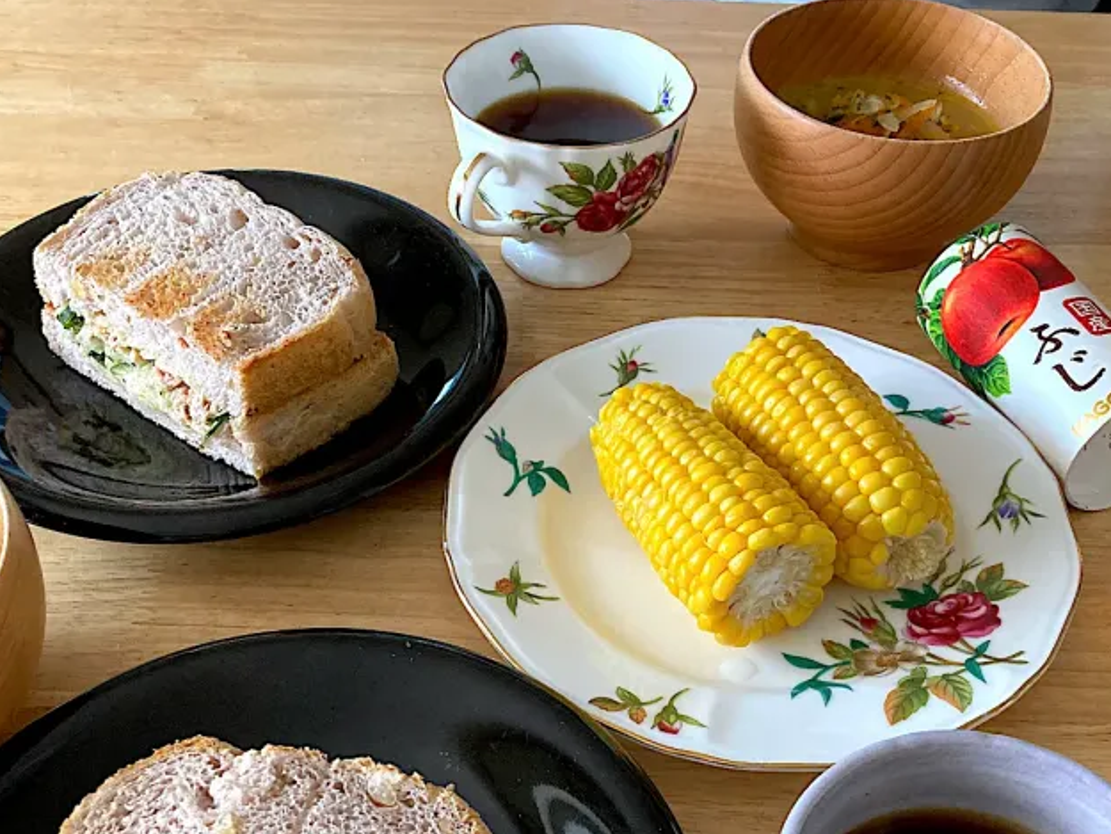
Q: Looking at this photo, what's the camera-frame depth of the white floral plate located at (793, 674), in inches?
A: I'd estimate 20.9 inches.
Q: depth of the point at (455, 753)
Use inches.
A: It's roughly 19.4 inches from the lens.
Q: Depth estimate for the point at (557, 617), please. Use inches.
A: It's roughly 21.1 inches from the lens.
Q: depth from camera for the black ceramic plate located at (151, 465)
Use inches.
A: Approximately 23.2 inches.
